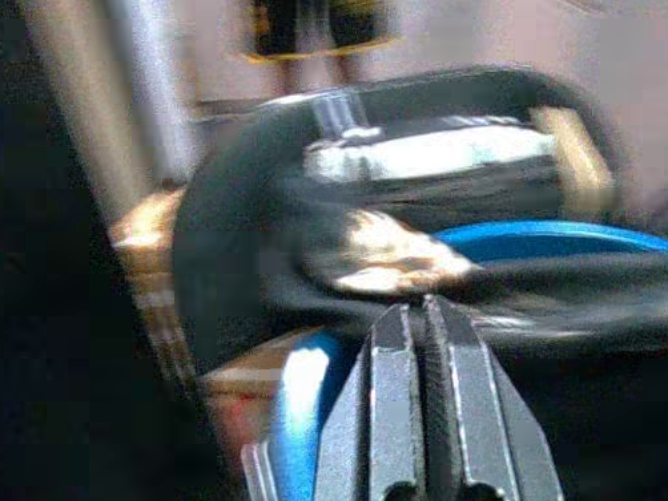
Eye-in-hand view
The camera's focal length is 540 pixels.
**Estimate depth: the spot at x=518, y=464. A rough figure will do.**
3 inches

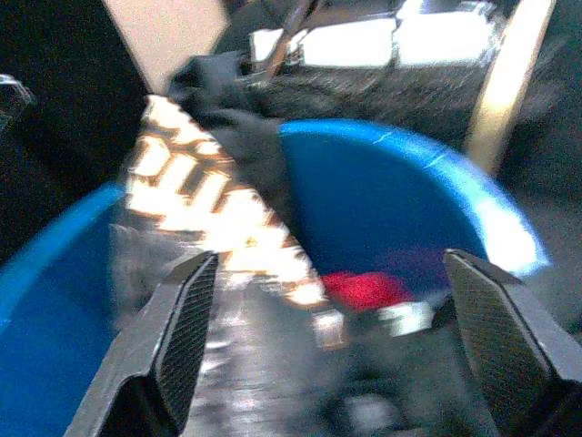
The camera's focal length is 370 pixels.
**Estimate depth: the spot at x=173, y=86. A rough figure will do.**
13 inches

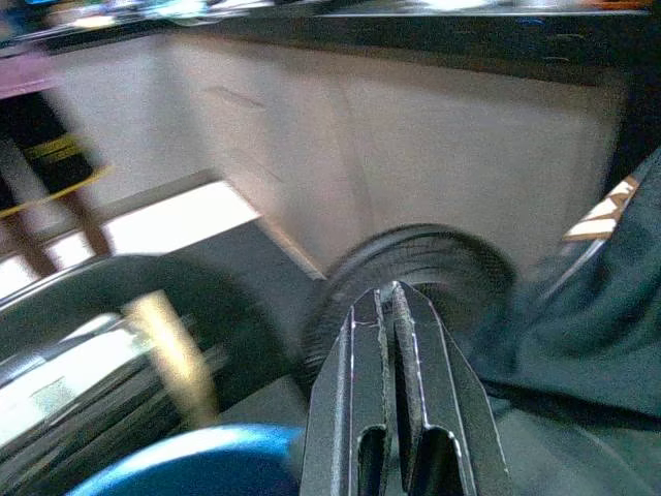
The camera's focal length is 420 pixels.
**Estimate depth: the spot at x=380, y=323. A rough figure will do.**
3 inches

